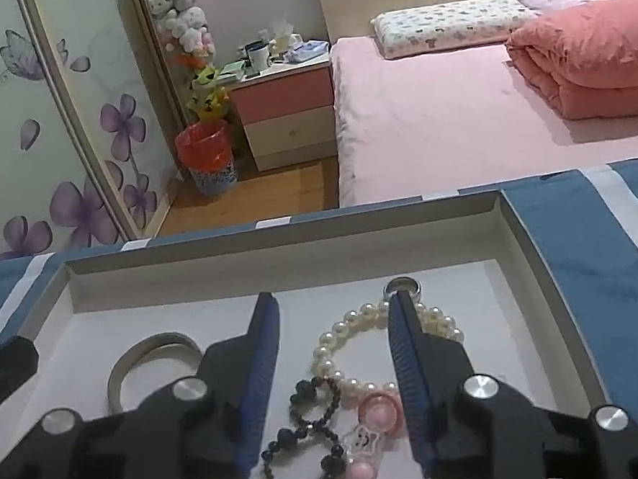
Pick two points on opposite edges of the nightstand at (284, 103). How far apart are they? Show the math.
True span ≈ 45.9 cm
Edges: (276, 64), (297, 163)
Apparent span = √((297 - 276)² + (163 - 64)²) = 101 px
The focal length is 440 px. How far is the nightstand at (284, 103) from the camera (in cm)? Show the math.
Depth = focal length × true span / apparent span = 440 × 45.9 / 101 = 200.0 cm
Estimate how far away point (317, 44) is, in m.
1.907
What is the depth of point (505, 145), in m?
0.954
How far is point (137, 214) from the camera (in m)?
1.679
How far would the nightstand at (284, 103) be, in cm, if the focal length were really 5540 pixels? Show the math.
Depth = focal length × true span / apparent span = 5540 × 45.9 / 101 = 2517.7 cm
